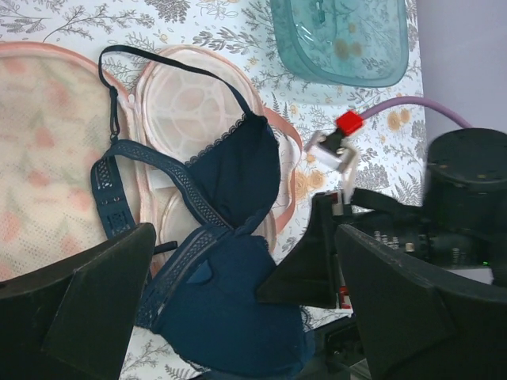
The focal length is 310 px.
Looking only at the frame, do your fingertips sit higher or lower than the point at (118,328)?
In the frame, the fingertips appear higher than the point at (118,328).
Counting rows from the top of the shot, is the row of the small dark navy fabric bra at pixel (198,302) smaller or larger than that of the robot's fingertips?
The row number is larger for the small dark navy fabric bra at pixel (198,302).
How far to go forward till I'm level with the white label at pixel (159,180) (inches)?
Around 6.9 inches to go.
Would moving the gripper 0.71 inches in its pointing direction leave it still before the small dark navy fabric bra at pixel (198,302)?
Yes.
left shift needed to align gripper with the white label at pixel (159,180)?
Yes.
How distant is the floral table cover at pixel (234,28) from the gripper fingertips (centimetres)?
The fingertips are 38.9 centimetres from the floral table cover at pixel (234,28).
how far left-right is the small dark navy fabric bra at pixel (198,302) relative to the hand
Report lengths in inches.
Just about 1.8 inches to the left.
